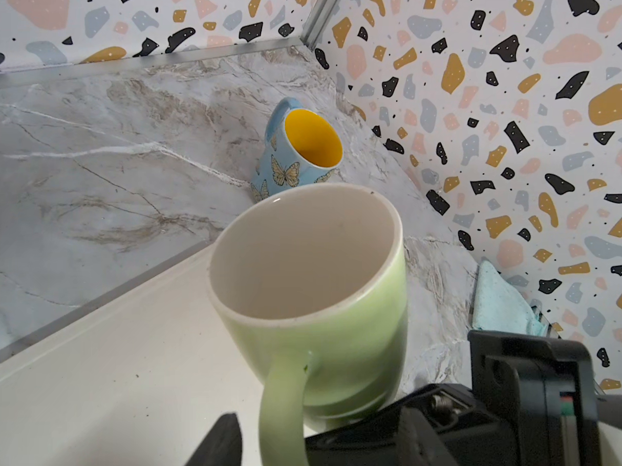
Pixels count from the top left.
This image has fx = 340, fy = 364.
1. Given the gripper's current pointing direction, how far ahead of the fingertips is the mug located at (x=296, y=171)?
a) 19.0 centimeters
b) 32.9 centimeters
b
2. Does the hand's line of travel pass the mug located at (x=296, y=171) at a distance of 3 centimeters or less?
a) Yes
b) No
b
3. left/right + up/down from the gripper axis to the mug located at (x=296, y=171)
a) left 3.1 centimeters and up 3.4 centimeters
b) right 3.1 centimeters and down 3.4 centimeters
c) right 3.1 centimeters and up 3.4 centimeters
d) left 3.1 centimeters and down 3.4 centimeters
d
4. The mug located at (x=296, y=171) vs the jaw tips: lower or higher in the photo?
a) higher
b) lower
a
